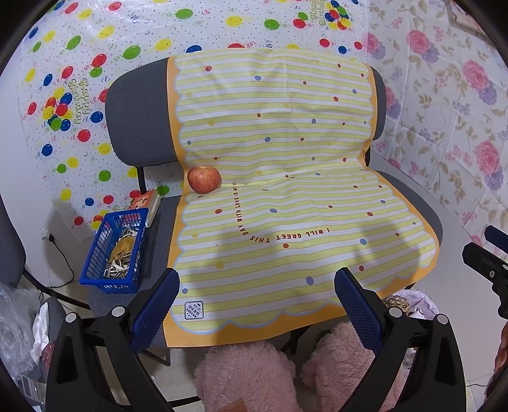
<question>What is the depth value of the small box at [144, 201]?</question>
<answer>41.0 centimeters.</answer>
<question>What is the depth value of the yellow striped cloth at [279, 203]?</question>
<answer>41.4 centimeters.</answer>
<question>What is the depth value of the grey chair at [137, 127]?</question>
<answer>37.7 centimeters.</answer>
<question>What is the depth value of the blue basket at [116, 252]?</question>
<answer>29.7 centimeters.</answer>
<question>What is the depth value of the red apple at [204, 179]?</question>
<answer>44.7 centimeters.</answer>
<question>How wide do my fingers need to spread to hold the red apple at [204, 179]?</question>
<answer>8.1 centimeters.</answer>
